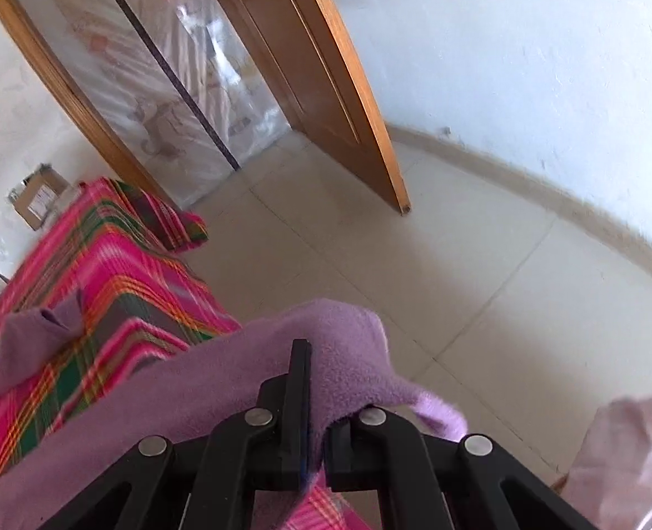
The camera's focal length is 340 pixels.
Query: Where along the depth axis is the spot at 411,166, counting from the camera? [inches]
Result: The spot at 411,166 sits about 48.0 in away.
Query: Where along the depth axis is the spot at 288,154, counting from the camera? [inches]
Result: The spot at 288,154 sits about 64.5 in away.
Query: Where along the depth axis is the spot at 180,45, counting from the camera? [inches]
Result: The spot at 180,45 sits about 50.3 in away.
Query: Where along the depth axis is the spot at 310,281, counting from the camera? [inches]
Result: The spot at 310,281 sits about 42.9 in away.
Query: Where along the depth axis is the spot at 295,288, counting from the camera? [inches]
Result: The spot at 295,288 sits about 43.1 in away.
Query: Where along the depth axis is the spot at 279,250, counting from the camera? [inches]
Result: The spot at 279,250 sits about 48.5 in away.
